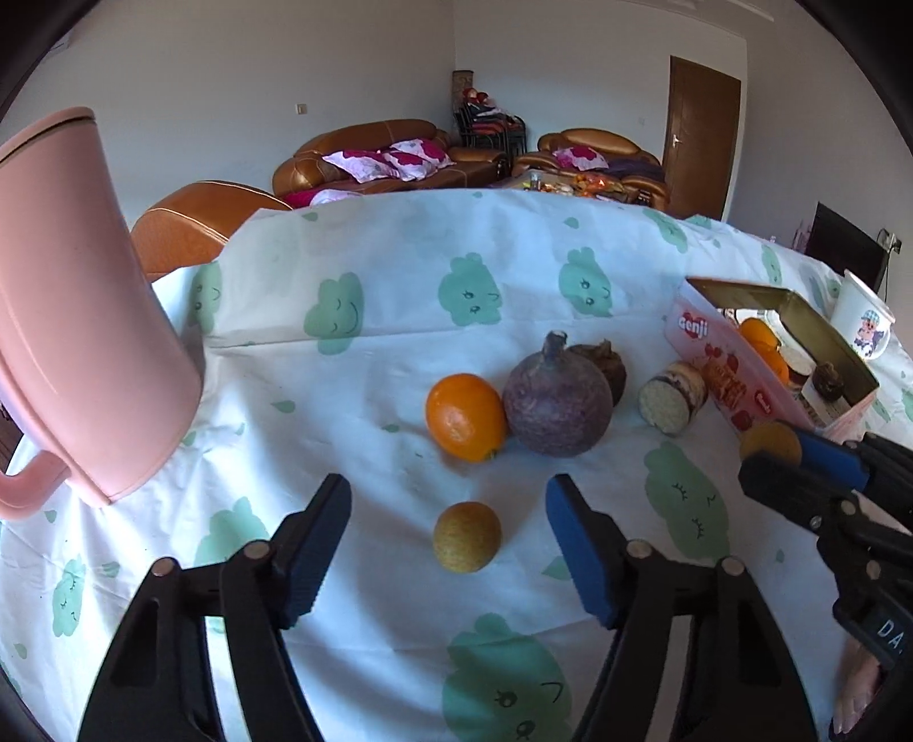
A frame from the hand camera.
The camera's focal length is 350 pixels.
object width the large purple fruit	4.8 cm.
